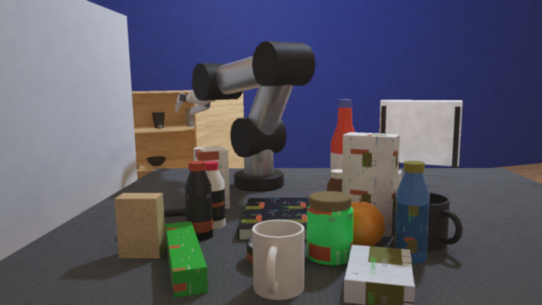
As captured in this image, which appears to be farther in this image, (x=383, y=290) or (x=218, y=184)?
(x=218, y=184)

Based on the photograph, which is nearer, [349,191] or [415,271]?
[415,271]

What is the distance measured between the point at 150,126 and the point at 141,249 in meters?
2.16

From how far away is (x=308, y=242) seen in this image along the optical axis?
63.1 cm

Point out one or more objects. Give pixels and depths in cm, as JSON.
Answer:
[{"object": "bottle", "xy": [199, 200], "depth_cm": 71.4}, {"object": "box", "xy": [186, 260], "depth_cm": 55.9}, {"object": "jar", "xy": [329, 228], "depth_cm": 60.0}]

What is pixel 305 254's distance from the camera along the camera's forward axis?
0.66 metres

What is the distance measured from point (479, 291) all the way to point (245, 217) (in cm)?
40.3

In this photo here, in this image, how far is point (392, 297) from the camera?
49.8 centimetres

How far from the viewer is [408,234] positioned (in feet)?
2.03

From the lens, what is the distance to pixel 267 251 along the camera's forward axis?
20.37 inches

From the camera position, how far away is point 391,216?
2.370 ft

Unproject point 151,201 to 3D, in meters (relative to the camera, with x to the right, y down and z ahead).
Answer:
(-0.182, 0.075, 0.639)

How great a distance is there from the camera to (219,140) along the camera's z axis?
96.10 inches

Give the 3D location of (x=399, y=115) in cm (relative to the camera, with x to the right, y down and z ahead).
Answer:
(71.2, -20.3, 232.1)

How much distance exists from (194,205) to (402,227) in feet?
1.11

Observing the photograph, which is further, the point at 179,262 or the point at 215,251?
the point at 215,251

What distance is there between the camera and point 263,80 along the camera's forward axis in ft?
3.15

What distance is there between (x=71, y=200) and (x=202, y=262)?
1.927ft
